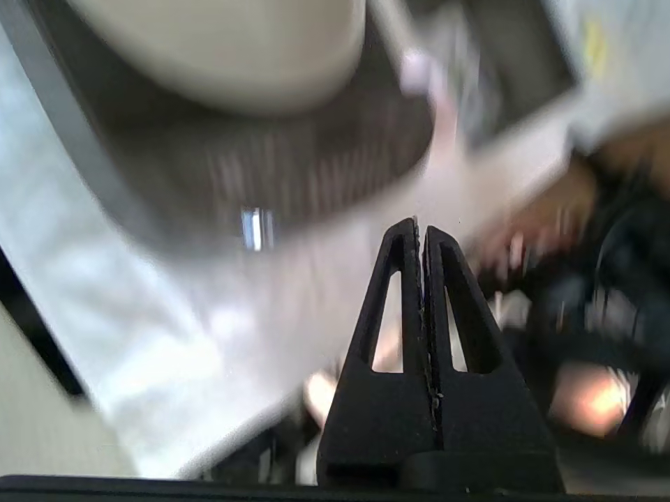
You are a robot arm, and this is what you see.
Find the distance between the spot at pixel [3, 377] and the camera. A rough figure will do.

~14 in

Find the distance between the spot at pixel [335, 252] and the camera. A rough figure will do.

~20 in

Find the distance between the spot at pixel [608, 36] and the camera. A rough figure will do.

~40 in

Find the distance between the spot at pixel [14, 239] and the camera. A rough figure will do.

~15 in

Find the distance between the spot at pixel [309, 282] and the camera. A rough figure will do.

~19 in

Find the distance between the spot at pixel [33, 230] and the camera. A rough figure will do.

~15 in

